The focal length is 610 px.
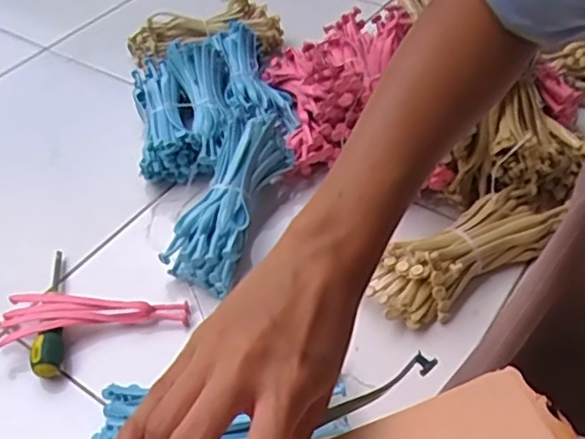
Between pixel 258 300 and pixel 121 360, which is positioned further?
pixel 121 360

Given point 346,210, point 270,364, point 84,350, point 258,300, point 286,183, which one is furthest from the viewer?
point 286,183

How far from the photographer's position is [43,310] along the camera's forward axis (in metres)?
0.578

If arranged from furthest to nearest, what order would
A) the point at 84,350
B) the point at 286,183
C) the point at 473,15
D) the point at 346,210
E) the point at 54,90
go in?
the point at 54,90, the point at 286,183, the point at 84,350, the point at 473,15, the point at 346,210

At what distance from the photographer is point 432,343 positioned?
1.958 ft

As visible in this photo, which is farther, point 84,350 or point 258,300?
point 84,350

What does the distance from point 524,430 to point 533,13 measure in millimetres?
205

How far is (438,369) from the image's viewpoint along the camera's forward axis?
1.877 ft

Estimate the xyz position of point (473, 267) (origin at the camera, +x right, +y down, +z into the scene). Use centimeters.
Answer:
(18.0, 4.9, 62.6)

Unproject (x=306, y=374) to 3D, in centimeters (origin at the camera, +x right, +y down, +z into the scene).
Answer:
(0.5, 6.4, 24.9)

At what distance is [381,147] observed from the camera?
1.034 feet

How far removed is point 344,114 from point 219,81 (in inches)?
7.58

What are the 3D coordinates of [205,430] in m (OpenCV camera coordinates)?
(-0.032, 0.079, 0.221)

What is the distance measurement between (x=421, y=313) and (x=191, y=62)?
0.430 metres

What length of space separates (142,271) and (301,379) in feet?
1.454

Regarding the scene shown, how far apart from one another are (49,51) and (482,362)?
829 millimetres

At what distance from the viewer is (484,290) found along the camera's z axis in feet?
2.099

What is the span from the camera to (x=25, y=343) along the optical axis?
0.586 meters

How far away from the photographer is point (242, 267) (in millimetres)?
647

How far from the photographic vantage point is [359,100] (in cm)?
71.2

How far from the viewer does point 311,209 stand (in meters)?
0.308

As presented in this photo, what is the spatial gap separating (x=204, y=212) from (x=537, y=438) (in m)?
0.435

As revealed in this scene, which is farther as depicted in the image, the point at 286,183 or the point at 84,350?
the point at 286,183
